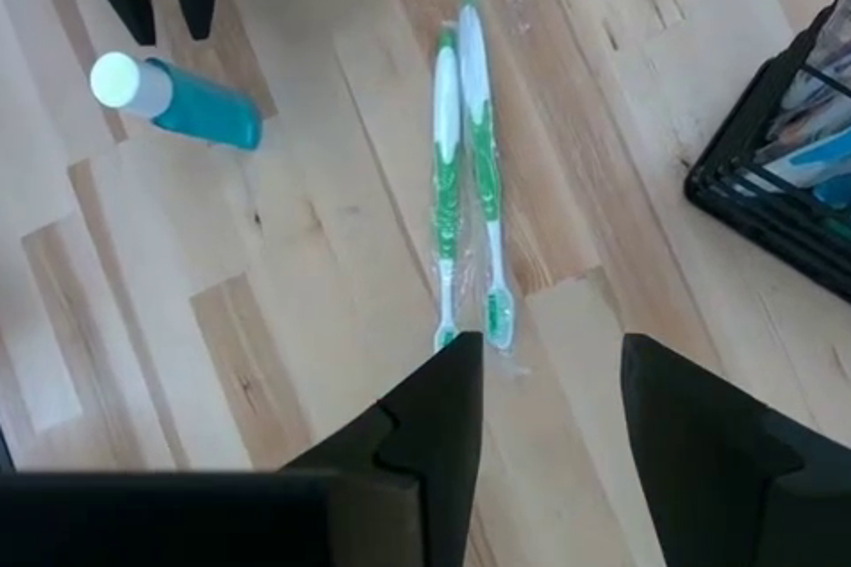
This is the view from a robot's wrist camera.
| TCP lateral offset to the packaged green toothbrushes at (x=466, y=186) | left 28 mm |
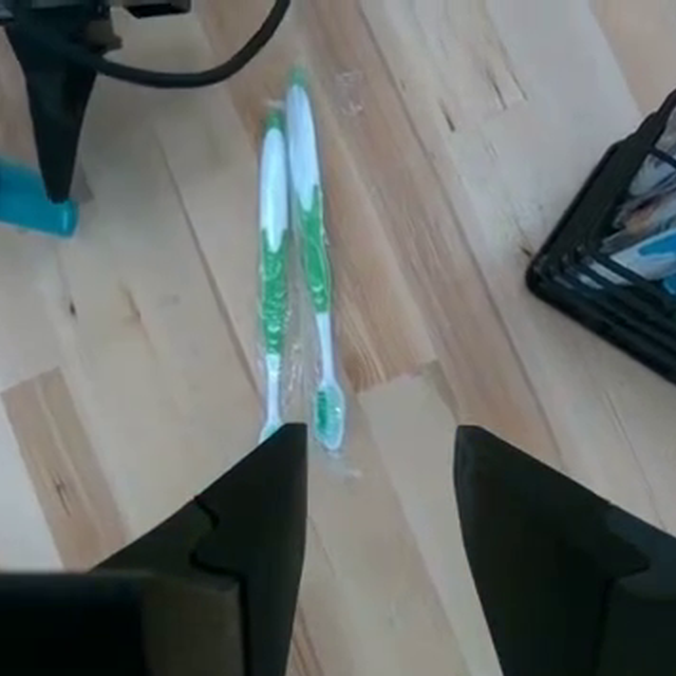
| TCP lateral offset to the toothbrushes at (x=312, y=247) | left 16 mm |
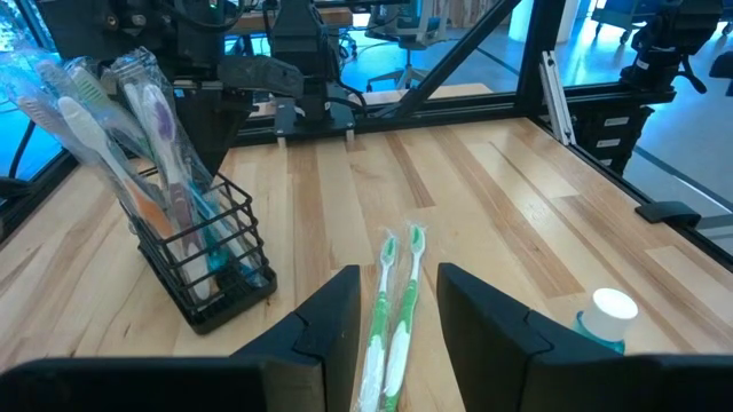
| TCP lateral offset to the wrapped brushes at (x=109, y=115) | left 168 mm |
